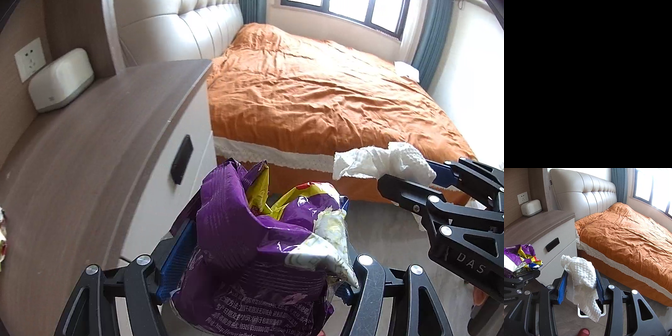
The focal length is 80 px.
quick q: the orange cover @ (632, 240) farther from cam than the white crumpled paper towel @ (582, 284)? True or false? true
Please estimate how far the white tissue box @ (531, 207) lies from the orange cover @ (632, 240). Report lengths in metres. The segment joining the white tissue box @ (531, 207) and the orange cover @ (632, 240) has a length of 0.857 meters.
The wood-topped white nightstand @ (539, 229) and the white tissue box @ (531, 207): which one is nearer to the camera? Of the wood-topped white nightstand @ (539, 229) and the white tissue box @ (531, 207), the one in front from the camera's view is the wood-topped white nightstand.
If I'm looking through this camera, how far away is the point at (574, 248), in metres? The point at (574, 248) is at a depth of 0.509 meters.
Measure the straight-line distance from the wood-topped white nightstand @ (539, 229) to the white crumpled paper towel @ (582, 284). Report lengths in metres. The direct distance between the wood-topped white nightstand @ (539, 229) and the white crumpled paper towel @ (582, 284) works out to 0.263 meters.
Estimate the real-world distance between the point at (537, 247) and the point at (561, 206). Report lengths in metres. Measured point to point, the point at (537, 247) and the point at (561, 206) are 0.488 meters apart.
